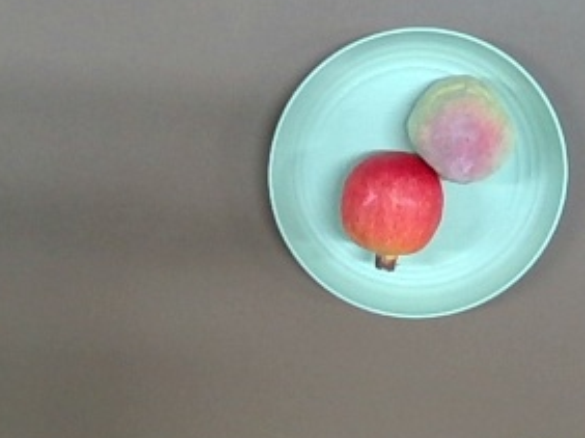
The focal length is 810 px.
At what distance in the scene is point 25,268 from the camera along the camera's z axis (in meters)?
0.69

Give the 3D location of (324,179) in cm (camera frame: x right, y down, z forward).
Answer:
(2.6, -3.1, 62.9)

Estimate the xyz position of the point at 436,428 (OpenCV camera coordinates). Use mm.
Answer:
(123, 177, 689)

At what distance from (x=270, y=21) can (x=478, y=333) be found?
0.992 feet

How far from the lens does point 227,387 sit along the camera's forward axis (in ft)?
2.29

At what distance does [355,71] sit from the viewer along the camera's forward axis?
60.5 centimetres

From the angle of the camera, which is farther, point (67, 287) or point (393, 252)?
point (67, 287)

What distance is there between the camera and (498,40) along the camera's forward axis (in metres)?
0.60

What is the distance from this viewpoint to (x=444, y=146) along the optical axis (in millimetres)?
557

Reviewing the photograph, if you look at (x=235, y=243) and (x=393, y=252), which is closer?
(x=393, y=252)

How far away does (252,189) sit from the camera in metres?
0.65

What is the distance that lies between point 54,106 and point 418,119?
0.29 metres

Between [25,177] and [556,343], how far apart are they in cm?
45.5

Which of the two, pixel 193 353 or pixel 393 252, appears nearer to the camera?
pixel 393 252

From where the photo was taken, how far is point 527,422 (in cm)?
67.9

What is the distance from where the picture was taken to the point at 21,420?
0.73m

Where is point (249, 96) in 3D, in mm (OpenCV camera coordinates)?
(-33, -96, 627)

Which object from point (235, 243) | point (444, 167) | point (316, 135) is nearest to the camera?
point (444, 167)

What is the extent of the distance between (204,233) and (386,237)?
164 mm

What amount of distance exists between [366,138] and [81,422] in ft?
1.16

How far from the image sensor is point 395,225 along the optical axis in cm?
56.9

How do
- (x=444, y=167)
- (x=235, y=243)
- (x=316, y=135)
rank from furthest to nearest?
(x=235, y=243)
(x=316, y=135)
(x=444, y=167)

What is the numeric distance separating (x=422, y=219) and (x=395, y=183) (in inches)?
1.24
